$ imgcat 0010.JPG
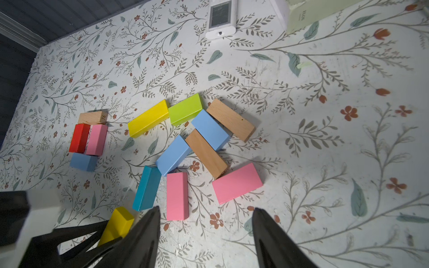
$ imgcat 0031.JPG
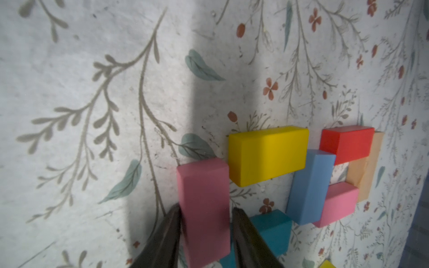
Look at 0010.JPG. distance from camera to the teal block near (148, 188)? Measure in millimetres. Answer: Roughly 229mm
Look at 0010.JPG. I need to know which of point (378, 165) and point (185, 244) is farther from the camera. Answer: Point (185, 244)
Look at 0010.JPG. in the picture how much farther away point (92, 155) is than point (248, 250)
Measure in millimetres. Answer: Roughly 126mm
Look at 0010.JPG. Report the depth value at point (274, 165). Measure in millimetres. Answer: Roughly 196mm
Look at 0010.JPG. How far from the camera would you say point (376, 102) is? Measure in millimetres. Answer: Roughly 174mm
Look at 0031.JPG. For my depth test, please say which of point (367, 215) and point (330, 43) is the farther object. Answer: Point (367, 215)
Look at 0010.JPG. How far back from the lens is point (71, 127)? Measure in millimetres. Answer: Roughly 376mm
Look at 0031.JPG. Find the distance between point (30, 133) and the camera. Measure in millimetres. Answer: Roughly 62mm
